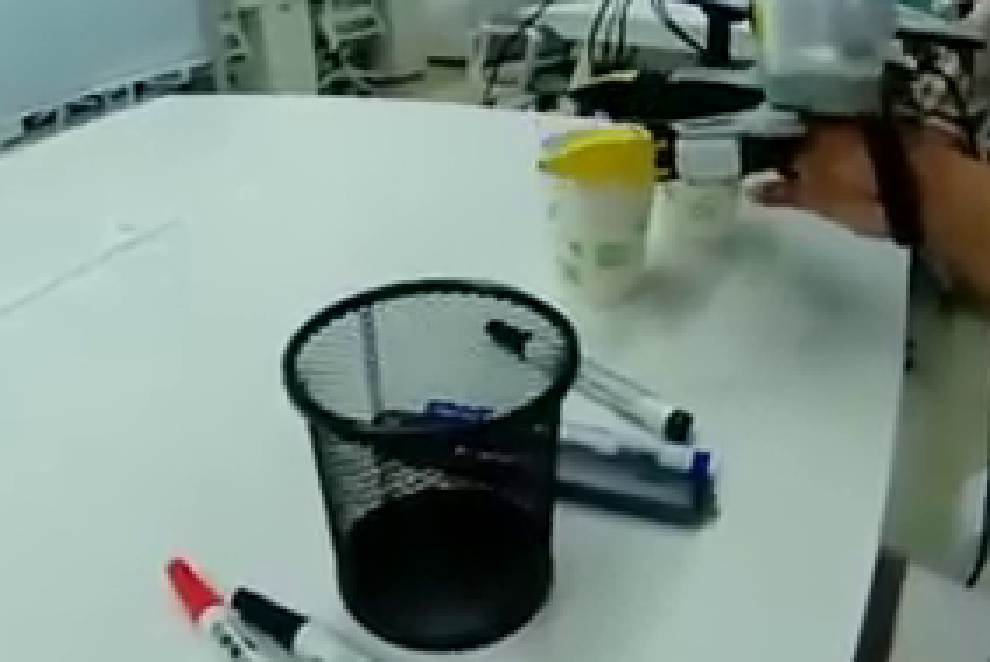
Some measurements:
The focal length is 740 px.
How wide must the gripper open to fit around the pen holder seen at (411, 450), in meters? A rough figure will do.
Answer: The physical width of the pen holder seen at (411, 450) comes out to 0.07m.
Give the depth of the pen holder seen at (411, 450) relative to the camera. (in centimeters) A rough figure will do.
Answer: The distance from the camera to the pen holder seen at (411, 450) is 19cm.
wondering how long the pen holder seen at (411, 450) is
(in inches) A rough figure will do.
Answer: The longest side of the pen holder seen at (411, 450) is approximately 5in.
